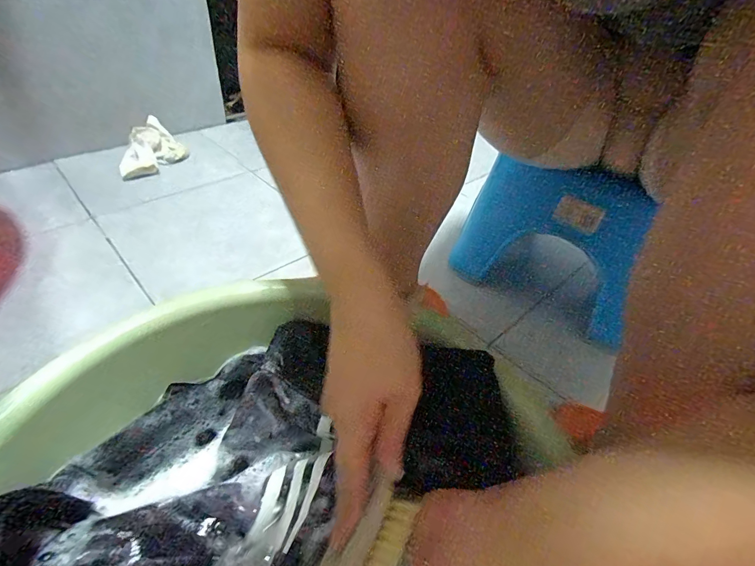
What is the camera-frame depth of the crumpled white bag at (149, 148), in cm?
79.7
